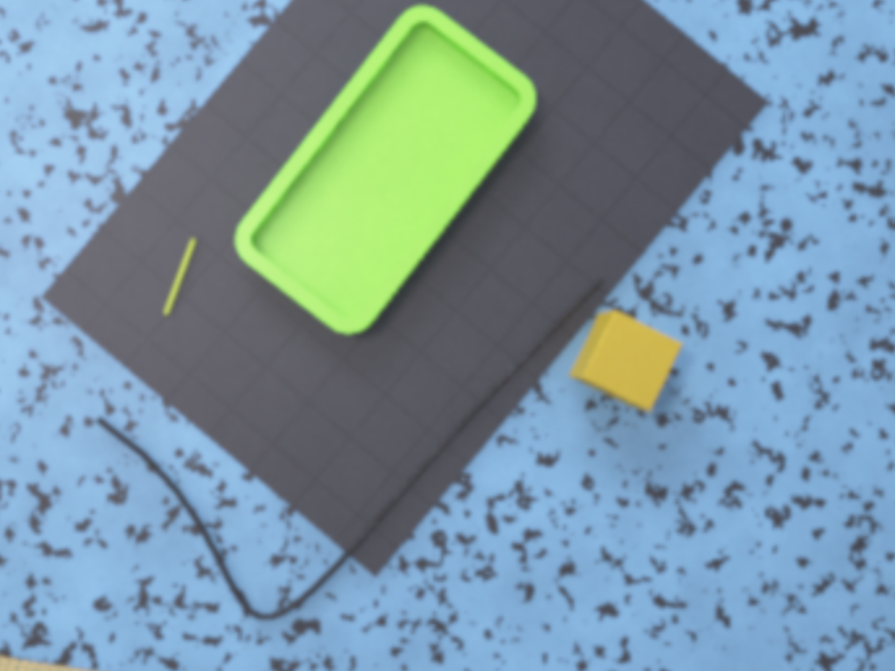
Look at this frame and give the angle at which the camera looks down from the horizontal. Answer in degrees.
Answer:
87
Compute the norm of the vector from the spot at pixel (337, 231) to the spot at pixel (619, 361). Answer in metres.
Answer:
0.180
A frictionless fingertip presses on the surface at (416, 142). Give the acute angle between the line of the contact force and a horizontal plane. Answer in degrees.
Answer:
90
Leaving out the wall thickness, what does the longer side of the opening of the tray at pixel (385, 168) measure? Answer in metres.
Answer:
0.168
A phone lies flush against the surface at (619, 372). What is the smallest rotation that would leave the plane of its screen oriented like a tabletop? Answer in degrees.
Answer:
0
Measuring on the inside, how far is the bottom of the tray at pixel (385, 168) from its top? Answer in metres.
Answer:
0.011
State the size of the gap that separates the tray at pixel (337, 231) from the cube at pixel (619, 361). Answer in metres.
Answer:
0.105
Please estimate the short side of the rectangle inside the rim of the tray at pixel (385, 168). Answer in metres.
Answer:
0.078
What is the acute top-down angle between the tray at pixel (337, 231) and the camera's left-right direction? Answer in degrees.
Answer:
53
